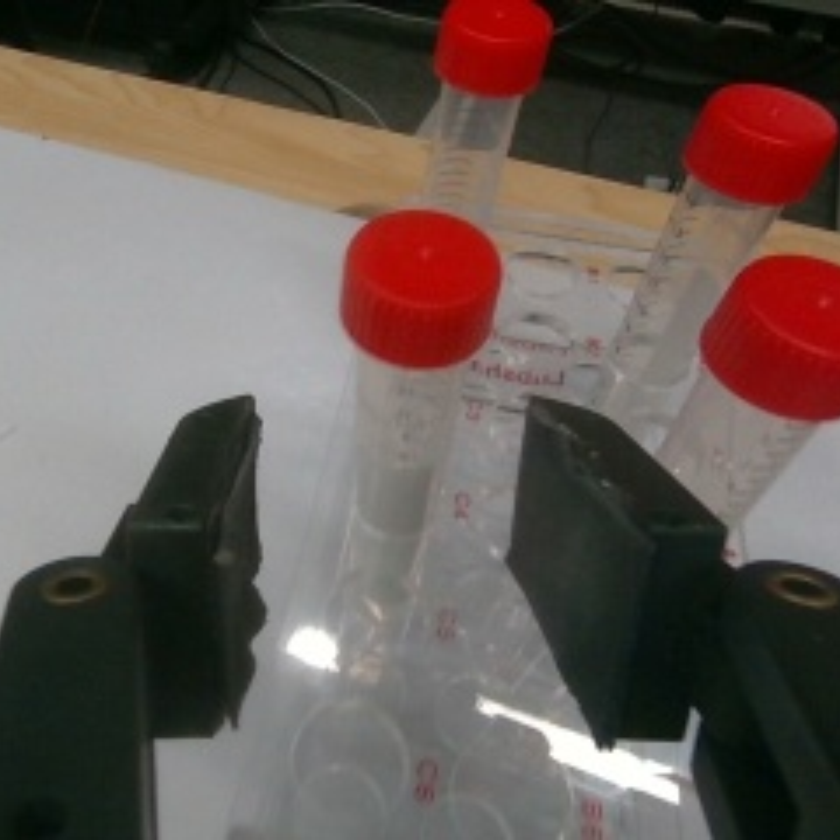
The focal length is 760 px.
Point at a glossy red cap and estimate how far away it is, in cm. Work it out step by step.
Position in the image: (761, 145)
Edge pixels: (701, 113), (817, 171)
Size in the image = sqrt((817 - 701)**2 + (171 - 113)**2) = 130 px
True size ~ 2.0 cm
Depth = focal length * true size / size in the image = 760 * 2.0 / 130 = 11.7 cm
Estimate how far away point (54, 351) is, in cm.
26.1
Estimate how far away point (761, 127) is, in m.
0.121
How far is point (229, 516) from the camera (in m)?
0.079
